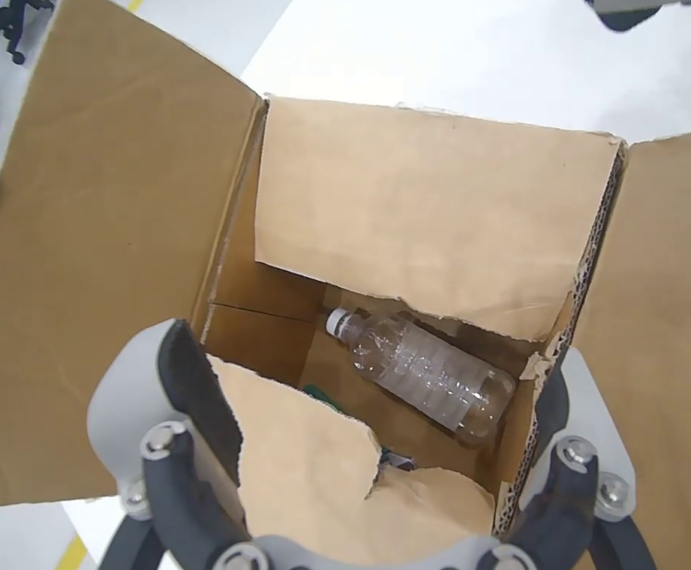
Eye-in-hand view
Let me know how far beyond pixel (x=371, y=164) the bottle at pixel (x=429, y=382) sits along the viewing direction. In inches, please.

2.2in

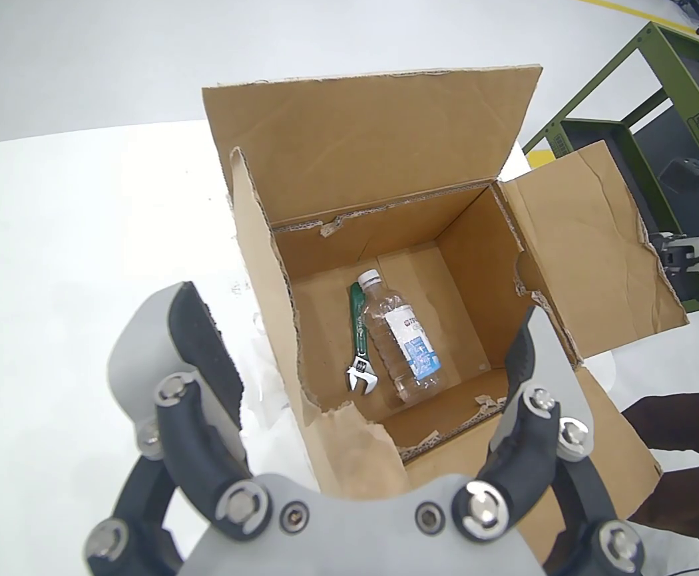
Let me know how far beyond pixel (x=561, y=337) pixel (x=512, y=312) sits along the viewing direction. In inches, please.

2.5in

